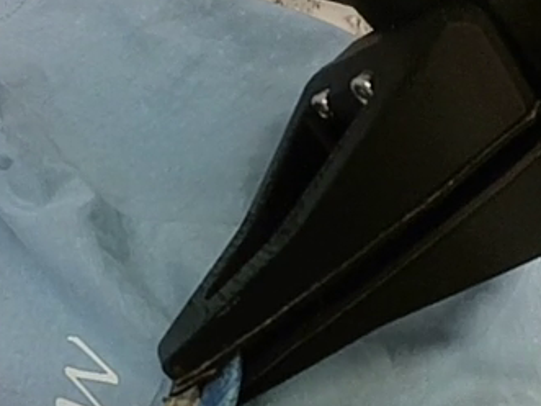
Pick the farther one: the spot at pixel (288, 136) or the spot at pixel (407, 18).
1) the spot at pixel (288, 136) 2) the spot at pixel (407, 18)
1) the spot at pixel (288, 136)
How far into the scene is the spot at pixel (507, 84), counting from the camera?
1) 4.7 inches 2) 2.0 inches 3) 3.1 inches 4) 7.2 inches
3) 3.1 inches
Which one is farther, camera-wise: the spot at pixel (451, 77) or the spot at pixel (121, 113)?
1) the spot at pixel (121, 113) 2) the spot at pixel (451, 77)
1) the spot at pixel (121, 113)
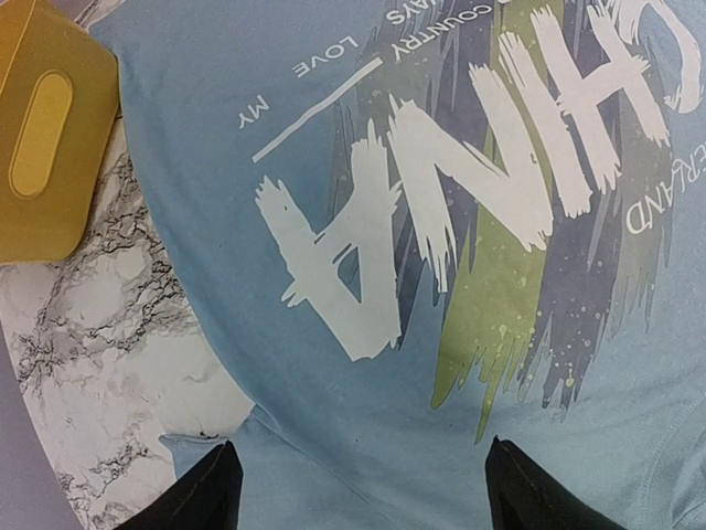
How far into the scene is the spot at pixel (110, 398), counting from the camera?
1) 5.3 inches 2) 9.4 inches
2) 9.4 inches
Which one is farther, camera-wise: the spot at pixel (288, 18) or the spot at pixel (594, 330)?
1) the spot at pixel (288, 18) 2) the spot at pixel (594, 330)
1) the spot at pixel (288, 18)
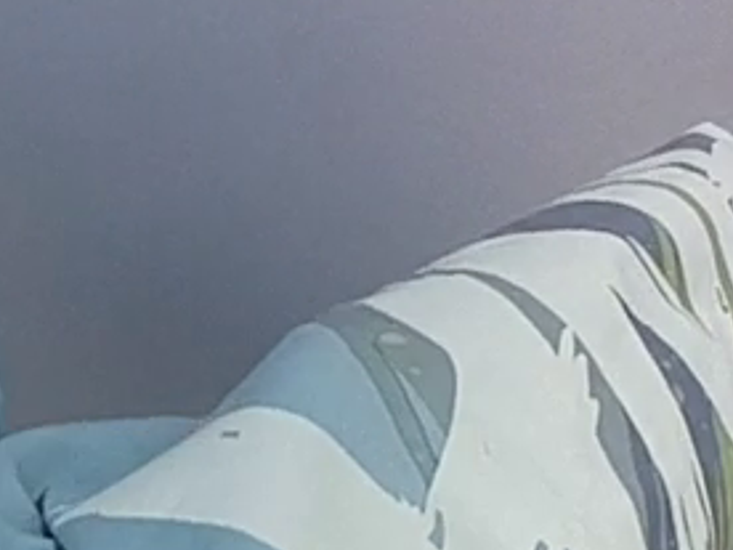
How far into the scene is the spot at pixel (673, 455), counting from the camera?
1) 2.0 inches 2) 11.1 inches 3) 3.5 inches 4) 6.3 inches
4) 6.3 inches
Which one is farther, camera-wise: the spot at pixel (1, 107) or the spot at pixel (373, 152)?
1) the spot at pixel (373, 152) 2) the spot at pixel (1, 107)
1) the spot at pixel (373, 152)
